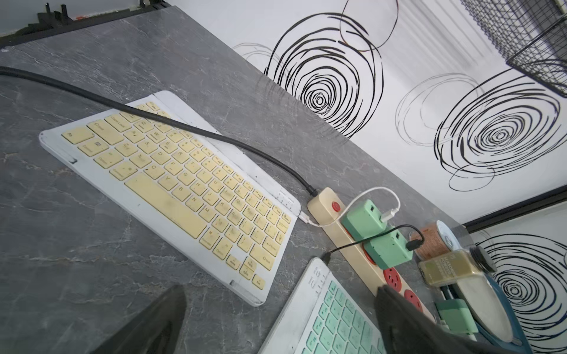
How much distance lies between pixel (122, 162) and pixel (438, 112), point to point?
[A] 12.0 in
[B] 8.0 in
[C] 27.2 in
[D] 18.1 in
[C]
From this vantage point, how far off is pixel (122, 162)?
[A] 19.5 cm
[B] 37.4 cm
[A]
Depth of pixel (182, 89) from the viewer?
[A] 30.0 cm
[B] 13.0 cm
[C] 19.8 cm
[A]
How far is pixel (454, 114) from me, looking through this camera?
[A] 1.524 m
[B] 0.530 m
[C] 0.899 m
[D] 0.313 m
[B]
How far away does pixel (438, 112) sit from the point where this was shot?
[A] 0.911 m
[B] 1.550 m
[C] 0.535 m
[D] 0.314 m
[C]
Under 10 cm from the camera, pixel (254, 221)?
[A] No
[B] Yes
[A]
